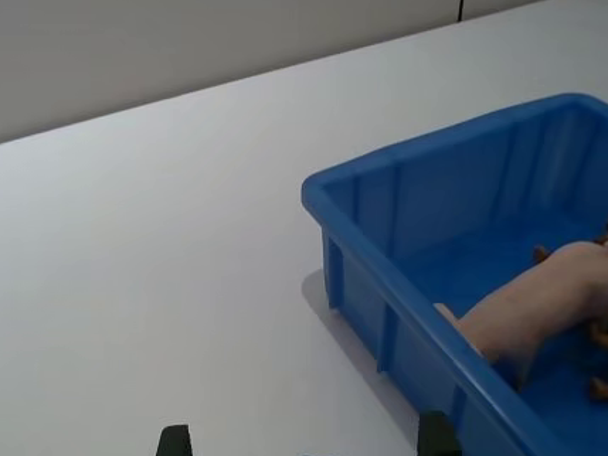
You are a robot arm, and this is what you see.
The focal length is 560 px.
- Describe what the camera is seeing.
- A blue plastic bin sits on a plain white surface, on the right side of the view and partly cut off. Inside it are a smooth pinkish-tan object and several small brown pieces. Two dark tips, probably the gripper's, show at the bottom edge, and a greyish wall runs along the back.
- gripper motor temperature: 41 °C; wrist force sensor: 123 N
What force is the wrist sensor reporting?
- The wrist force sensor reads 123 N.
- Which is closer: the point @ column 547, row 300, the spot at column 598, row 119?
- Comparing the point @ column 547, row 300 and the spot at column 598, row 119, the smaller distance from the camera belongs to the point @ column 547, row 300.
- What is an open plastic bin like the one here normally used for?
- Holding or storing things
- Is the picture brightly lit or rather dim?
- Rather dim, with soft shadows
